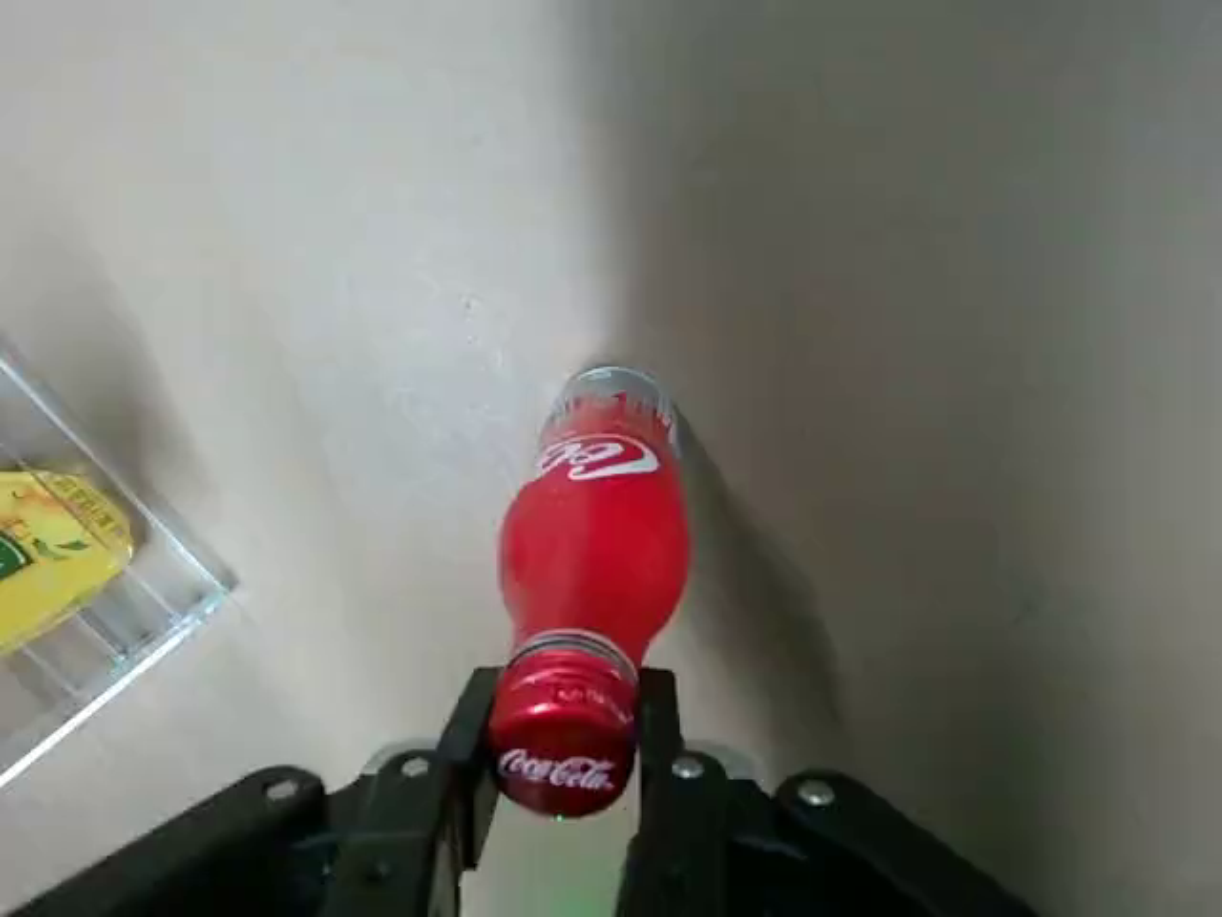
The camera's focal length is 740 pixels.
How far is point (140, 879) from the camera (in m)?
0.085
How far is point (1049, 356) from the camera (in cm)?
27.8
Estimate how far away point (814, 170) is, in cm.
26.0
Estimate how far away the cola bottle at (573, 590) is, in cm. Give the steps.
True size: about 4.2 cm
Edges: (500, 586), (680, 597)
Size in the image = sqrt((680 - 500)^2 + (597 - 586)^2) = 180 px
Depth = focal length * true size / size in the image = 740 * 4.2 / 180 = 17.3 cm
